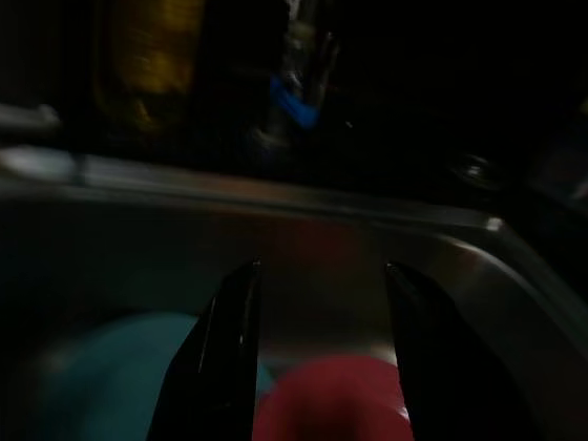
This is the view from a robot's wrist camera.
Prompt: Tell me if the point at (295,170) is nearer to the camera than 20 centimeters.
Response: Nope.

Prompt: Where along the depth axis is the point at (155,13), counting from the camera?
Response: 0.323 meters.

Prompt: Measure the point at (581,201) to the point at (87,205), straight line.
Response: 0.526 meters.

